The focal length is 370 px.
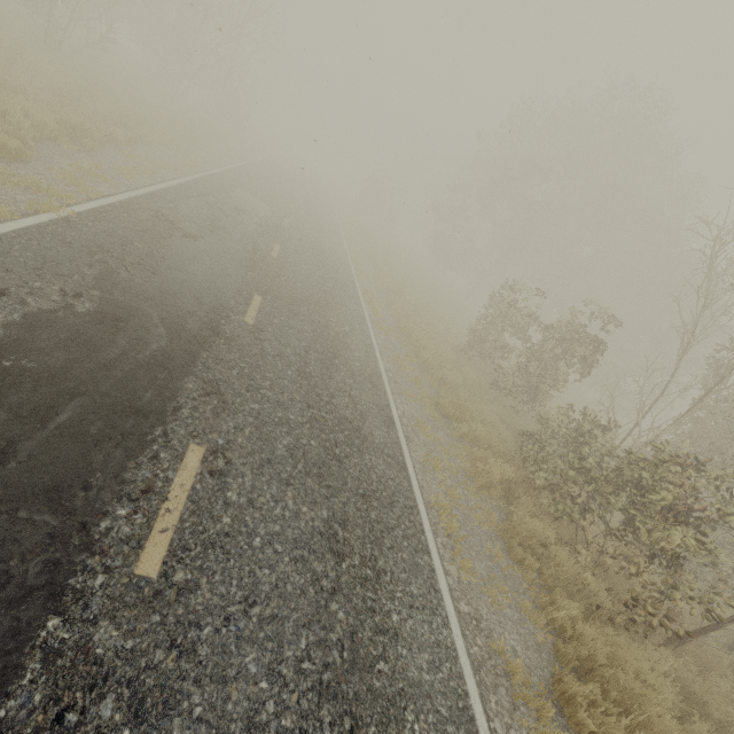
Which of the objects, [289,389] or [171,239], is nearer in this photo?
[289,389]

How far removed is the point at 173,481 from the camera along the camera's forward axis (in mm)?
3721

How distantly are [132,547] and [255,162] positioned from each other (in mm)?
29160

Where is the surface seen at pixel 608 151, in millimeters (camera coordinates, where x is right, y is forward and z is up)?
(16456, 25016, 14658)

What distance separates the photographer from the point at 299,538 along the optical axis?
4090 millimetres

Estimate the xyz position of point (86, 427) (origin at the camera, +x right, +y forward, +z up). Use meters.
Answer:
(-2.78, 3.64, -0.60)

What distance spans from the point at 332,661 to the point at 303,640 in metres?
0.33

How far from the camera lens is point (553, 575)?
6.58 metres

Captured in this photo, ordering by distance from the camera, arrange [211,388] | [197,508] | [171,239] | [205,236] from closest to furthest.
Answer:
[197,508] → [211,388] → [171,239] → [205,236]

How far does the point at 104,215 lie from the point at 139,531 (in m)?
7.01

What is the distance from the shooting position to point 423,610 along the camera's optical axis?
14.5 feet

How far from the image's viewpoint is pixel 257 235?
1216 centimetres

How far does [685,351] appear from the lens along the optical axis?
35.5ft

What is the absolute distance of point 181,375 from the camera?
4973 mm

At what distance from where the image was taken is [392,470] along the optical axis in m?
6.34

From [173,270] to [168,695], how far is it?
665 cm

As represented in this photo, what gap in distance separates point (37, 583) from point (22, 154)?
911cm

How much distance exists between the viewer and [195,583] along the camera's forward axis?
123 inches

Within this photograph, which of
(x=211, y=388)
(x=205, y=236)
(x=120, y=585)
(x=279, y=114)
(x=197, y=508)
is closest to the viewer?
(x=120, y=585)

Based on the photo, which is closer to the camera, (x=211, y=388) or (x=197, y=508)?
(x=197, y=508)

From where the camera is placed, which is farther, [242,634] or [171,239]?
[171,239]

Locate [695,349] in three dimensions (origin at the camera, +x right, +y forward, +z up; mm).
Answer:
(22313, 24922, 1207)

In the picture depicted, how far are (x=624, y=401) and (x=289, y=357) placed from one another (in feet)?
103
